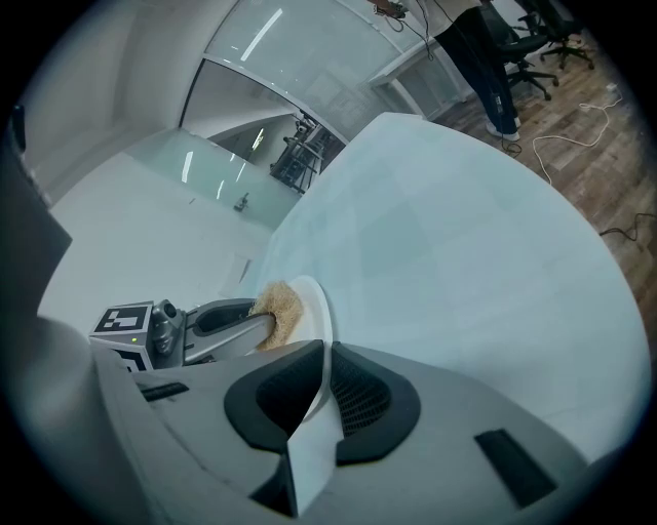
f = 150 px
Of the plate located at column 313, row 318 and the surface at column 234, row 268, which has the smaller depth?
Depth-wise, of the plate located at column 313, row 318 and the surface at column 234, row 268, the nearer is the plate located at column 313, row 318.
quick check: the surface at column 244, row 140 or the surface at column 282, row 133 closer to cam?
Checking the surface at column 244, row 140 against the surface at column 282, row 133, the one with less depth is the surface at column 244, row 140.
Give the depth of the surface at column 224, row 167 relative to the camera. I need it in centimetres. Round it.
Measured from the camera, the surface at column 224, row 167 is 129 cm away.
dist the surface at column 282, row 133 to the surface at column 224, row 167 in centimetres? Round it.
The surface at column 224, row 167 lies at a distance from the surface at column 282, row 133 of about 315 cm.
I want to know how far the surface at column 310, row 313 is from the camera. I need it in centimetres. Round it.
Measured from the camera, the surface at column 310, row 313 is 15 cm away.
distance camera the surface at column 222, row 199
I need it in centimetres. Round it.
The distance between the camera and the surface at column 222, row 199 comes out to 116 cm.
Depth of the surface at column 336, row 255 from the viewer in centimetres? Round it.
As far as I can tell, the surface at column 336, row 255 is 15 cm from the camera.
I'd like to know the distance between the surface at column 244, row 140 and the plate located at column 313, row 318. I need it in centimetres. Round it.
Going straight from the surface at column 244, row 140 to the plate located at column 313, row 318 covers 427 cm.
